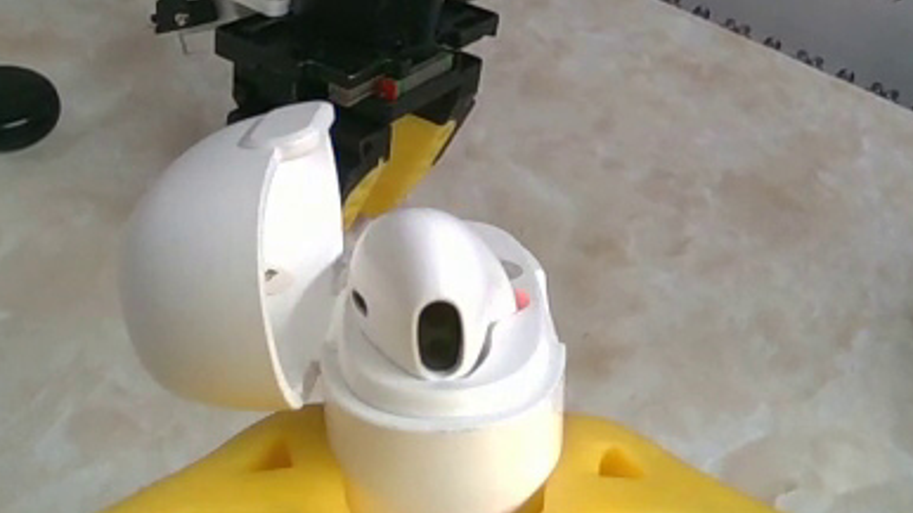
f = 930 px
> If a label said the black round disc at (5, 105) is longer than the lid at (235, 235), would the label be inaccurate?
no
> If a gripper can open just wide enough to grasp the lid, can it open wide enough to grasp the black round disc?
no
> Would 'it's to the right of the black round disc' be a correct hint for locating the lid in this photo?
yes
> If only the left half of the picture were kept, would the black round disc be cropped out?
no
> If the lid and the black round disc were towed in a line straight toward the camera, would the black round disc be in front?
no
